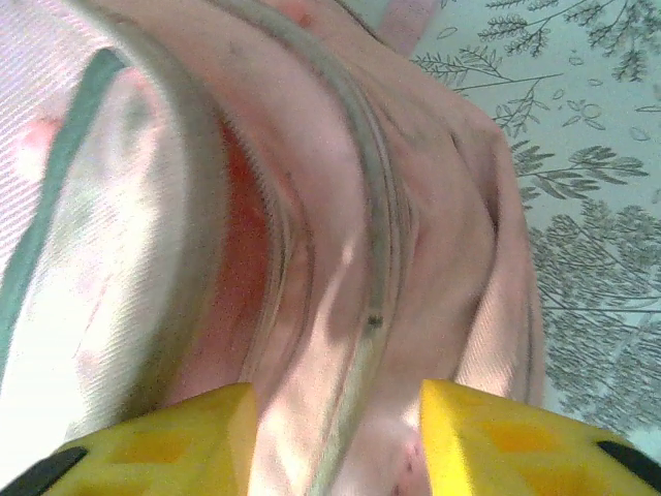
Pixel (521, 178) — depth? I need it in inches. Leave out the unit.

7.9

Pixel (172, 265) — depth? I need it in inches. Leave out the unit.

3.4

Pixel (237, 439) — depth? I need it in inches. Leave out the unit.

3.1

